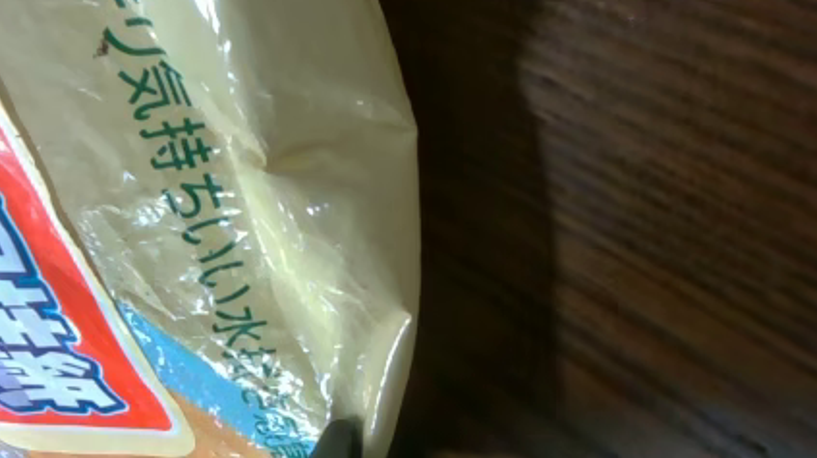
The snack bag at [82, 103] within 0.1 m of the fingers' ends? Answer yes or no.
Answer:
yes
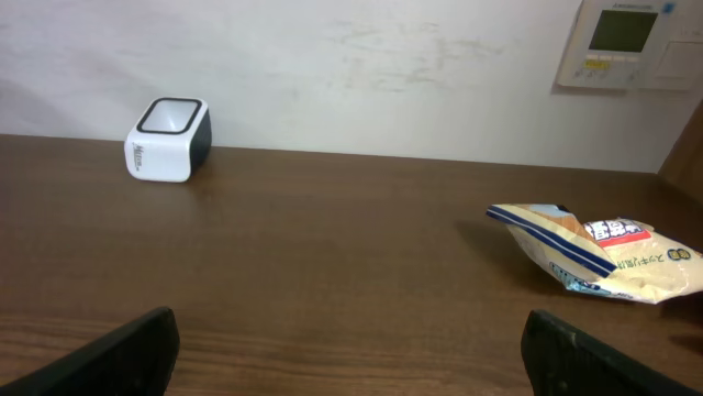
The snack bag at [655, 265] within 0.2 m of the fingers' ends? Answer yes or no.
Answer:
no
